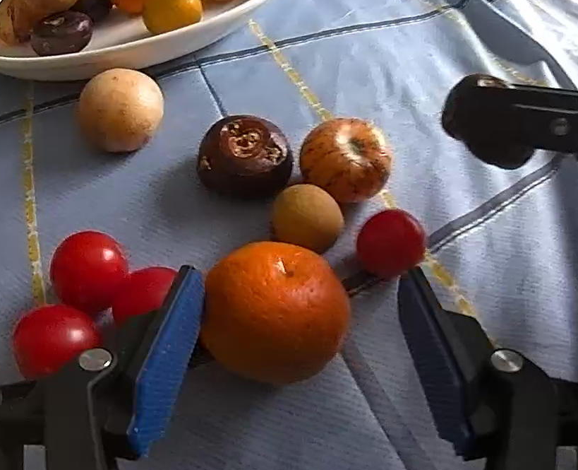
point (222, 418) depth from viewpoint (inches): 5.4
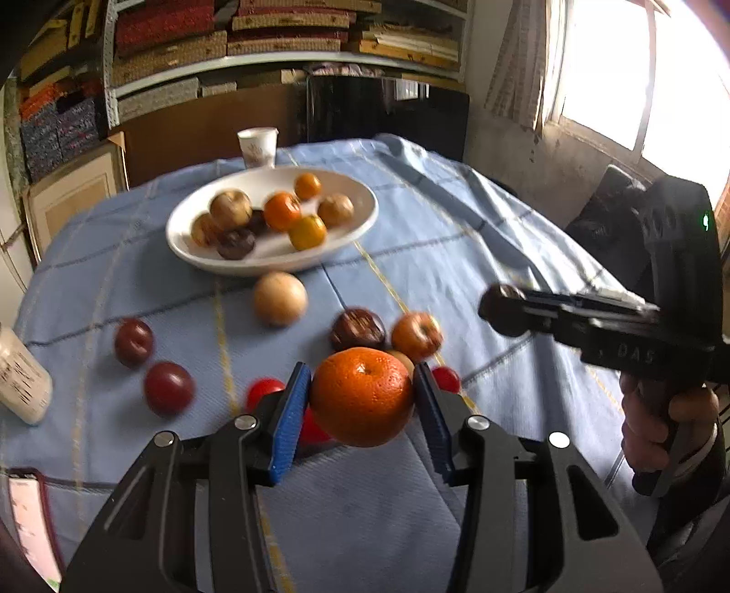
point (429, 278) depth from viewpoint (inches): 11.1
